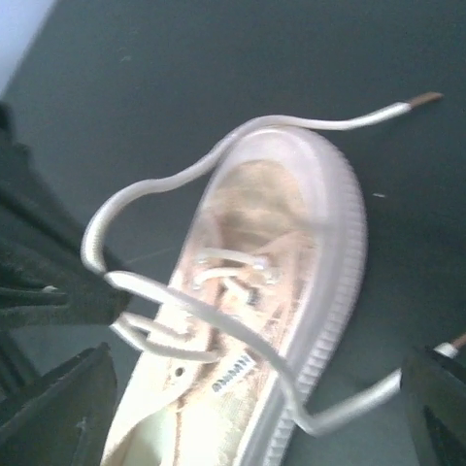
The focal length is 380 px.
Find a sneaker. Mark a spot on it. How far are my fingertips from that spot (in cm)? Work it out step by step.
Where the fingertips would meet: at (258, 366), depth ≈ 9.6 cm
Sneaker: at (258, 296), depth ≈ 18.8 cm
Ahead = object depth - fingertip depth = 18.8 - 9.6 = 9.2 cm
Right of the fingertips ≈ 0.3 cm
Down from the fingertips ≈ -0.2 cm
Straight-line distance = sqrt(ahead^2 + right^2 + down^2) = sqrt(9.2^2 + 0.3^2 + (-0.2)^2) = 9.2 cm
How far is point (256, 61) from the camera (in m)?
0.311
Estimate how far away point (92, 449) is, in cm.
8.3
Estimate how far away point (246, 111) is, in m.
0.300
